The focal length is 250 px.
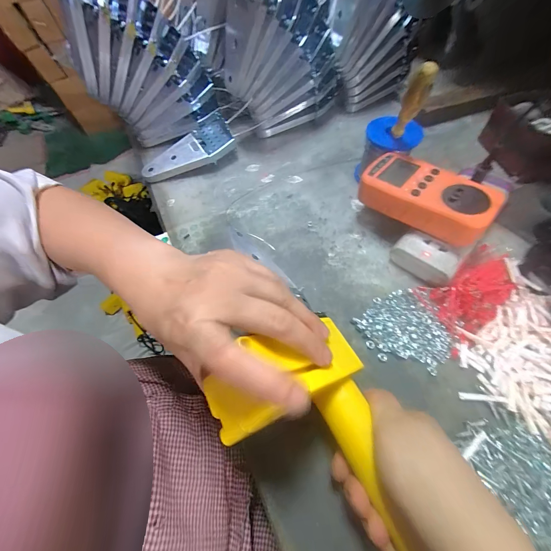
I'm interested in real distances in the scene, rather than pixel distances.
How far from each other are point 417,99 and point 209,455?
1.452ft

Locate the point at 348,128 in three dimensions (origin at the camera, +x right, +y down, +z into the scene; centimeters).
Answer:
(12.0, -24.3, 42.1)

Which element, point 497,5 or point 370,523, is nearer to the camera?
point 370,523

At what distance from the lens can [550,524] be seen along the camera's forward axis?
17.0 centimetres

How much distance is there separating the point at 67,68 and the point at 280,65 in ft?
5.745

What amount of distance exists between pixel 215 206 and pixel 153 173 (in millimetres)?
110

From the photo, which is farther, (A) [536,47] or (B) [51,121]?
(B) [51,121]

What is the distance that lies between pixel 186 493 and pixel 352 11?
0.630 metres

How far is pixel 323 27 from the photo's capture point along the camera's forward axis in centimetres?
32.4

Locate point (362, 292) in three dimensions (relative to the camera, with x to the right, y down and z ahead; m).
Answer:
(0.092, 0.018, 0.270)

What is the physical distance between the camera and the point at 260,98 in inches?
14.33

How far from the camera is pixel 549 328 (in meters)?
0.235

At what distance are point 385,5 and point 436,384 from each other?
475 mm

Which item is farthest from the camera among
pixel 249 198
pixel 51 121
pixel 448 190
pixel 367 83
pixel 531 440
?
pixel 51 121

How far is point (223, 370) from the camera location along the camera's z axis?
0.113 m

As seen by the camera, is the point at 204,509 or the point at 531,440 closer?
the point at 531,440

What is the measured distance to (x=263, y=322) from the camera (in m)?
0.138

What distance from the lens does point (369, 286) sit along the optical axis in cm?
27.2

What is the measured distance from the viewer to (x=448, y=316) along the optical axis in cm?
24.5

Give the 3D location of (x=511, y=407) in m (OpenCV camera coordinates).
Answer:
(0.192, 0.107, 0.207)

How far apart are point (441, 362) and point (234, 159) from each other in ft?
1.199

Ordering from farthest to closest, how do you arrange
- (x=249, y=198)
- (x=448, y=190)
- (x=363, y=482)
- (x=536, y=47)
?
(x=536, y=47)
(x=249, y=198)
(x=448, y=190)
(x=363, y=482)

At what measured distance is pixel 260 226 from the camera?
0.321m
